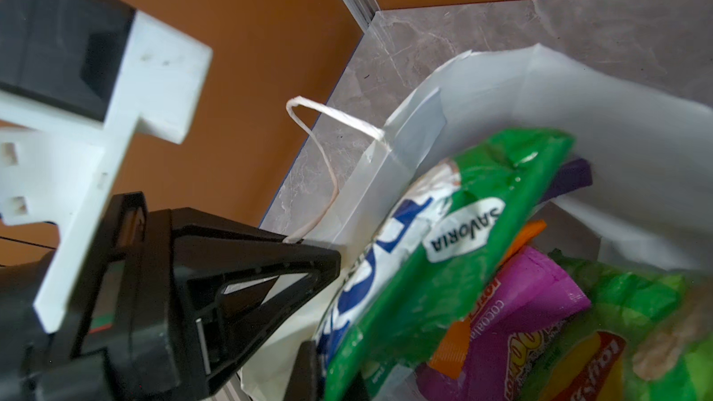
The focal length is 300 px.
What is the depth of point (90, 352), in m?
0.080
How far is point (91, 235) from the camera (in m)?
0.087
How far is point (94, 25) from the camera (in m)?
0.073
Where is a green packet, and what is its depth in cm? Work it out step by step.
Position in the image: (447, 200)
Endpoints: (370, 243), (469, 312)
Apparent size = √((469 - 370)² + (312 - 243)²) = 121 px
Actual size ≈ 2.8 cm
Distance = focal length · actual size / apparent size = 300 · 2.8 / 121 = 6.9 cm
